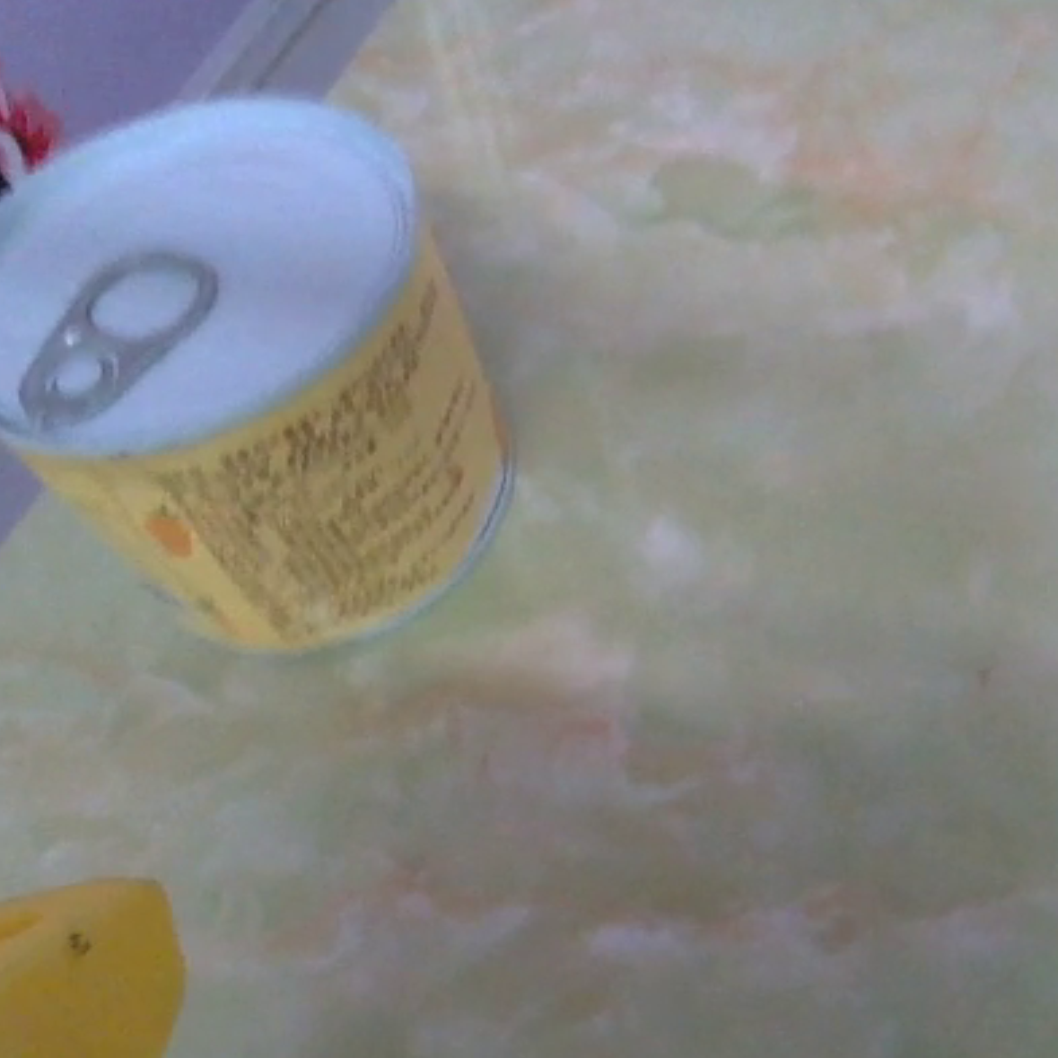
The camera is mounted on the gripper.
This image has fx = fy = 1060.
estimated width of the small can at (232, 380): 0.067 m
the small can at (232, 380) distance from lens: 0.146 m
